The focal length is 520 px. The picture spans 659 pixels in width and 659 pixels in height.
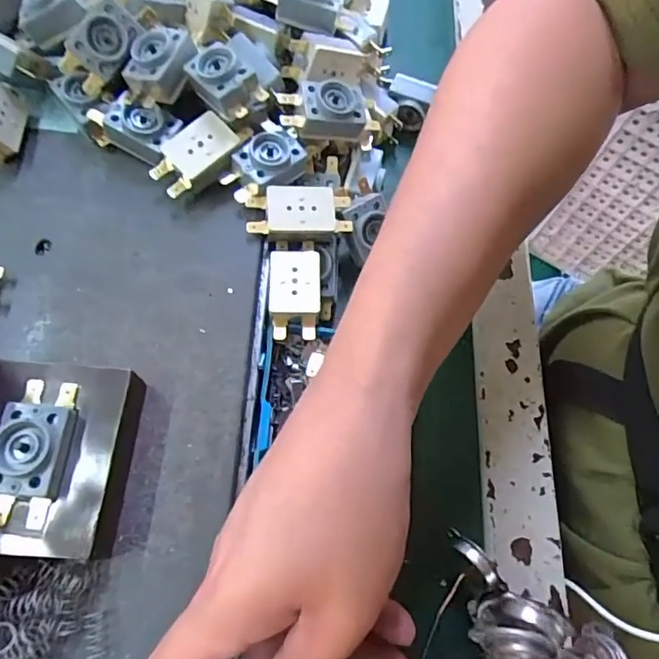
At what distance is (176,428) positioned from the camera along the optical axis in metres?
0.256

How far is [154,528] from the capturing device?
23.8 centimetres

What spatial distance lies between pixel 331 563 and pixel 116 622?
12.4 centimetres

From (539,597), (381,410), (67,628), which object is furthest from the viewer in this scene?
(539,597)

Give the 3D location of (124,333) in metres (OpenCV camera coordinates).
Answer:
(-0.108, 0.002, 0.273)

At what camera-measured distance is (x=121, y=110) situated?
29.3cm

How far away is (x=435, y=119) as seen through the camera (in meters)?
0.217

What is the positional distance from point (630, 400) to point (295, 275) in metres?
0.204

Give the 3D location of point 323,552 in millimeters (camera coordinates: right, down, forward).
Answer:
(-2, 69, 160)

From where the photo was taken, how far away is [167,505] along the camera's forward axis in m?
0.242

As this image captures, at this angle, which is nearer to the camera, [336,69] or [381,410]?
[381,410]

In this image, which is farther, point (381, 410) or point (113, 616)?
point (113, 616)

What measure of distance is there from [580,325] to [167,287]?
0.880ft

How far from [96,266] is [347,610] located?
22.1 centimetres

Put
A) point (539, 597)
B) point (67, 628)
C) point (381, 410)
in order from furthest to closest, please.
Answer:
point (539, 597), point (67, 628), point (381, 410)

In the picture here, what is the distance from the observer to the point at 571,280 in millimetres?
471

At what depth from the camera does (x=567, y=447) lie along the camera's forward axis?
0.308 metres

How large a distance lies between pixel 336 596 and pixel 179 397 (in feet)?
0.446

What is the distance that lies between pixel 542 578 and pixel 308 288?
0.630 ft

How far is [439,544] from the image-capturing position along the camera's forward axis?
0.919 feet

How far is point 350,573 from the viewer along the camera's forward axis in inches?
6.33

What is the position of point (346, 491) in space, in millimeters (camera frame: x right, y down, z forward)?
(5, 51, 162)
